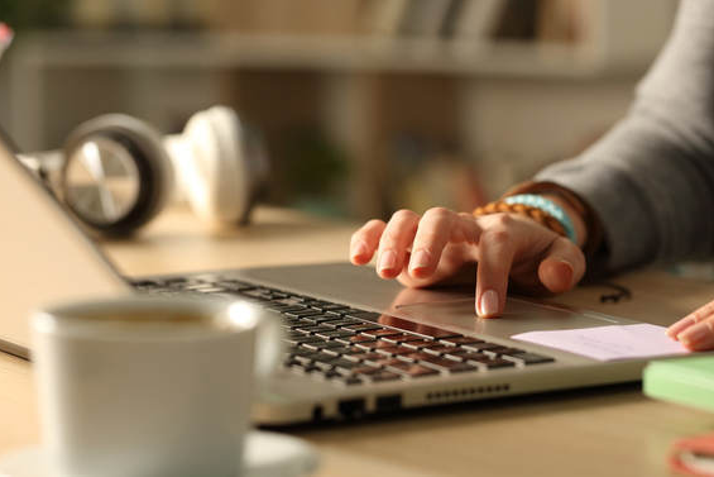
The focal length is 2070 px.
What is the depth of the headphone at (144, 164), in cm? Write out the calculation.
Edges: (23, 161), (259, 138)
True size across the view ≈ 15.5 cm
Apparent size = √((259 - 23)² + (161 - 138)²) = 237 px
Distance = focal length × true size / apparent size = 2070 × 15.5 / 237 = 135.4 cm
